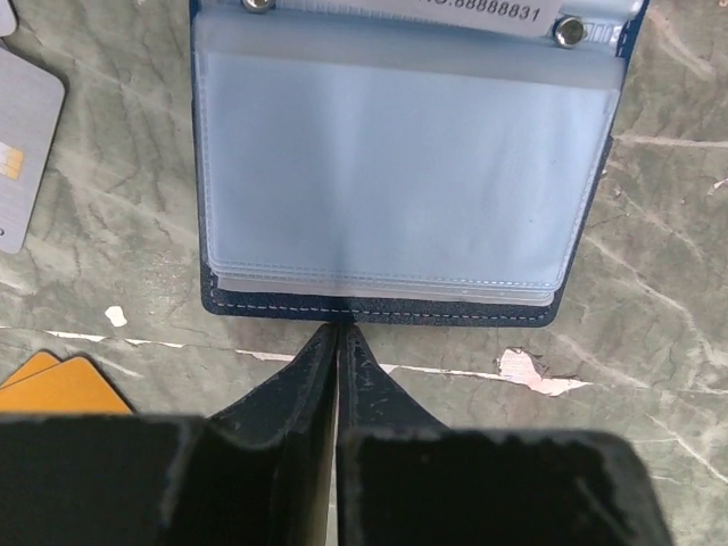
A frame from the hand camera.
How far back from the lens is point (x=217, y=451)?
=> Its depth is about 1.5 in.
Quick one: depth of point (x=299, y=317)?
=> About 5.5 in.
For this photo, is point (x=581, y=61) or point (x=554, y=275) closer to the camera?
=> It's point (x=581, y=61).
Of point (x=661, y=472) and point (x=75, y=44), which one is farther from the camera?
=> My answer is point (x=661, y=472).
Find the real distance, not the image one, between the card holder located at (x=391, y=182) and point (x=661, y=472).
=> The distance is about 6.1 in.
